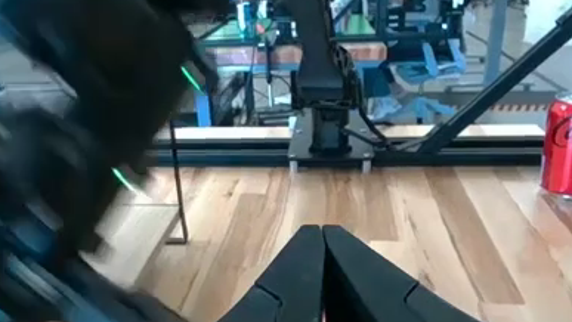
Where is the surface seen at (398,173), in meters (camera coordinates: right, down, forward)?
(0.163, 0.019, 0.700)

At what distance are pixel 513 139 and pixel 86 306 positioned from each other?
0.723 meters

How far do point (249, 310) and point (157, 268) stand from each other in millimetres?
468

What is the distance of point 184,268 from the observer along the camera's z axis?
50.3 centimetres

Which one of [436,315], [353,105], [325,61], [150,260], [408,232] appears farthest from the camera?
[353,105]

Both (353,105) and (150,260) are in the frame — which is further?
(353,105)

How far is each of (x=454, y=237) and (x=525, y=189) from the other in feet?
0.557

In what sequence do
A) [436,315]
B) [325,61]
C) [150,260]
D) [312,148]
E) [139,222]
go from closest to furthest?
[436,315] < [150,260] < [139,222] < [325,61] < [312,148]

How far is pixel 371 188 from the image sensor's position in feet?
2.172

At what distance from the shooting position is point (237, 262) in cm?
51.1

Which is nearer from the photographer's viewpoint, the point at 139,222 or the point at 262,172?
the point at 139,222

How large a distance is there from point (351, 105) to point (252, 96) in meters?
1.802

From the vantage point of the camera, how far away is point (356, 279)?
7.7 centimetres

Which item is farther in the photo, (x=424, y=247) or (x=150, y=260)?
(x=424, y=247)

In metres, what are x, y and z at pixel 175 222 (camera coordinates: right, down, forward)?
(-0.120, 0.067, 0.518)

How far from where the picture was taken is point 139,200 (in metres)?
0.654

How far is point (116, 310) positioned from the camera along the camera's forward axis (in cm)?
17.7

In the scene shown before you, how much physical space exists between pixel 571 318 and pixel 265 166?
1.491ft

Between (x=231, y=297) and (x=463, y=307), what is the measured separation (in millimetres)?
213

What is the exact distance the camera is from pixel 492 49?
4.022 meters

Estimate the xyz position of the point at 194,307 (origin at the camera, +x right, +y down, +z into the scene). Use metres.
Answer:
(-0.086, 0.137, 0.444)

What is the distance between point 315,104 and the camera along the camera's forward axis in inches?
26.76

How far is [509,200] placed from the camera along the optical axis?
611 millimetres
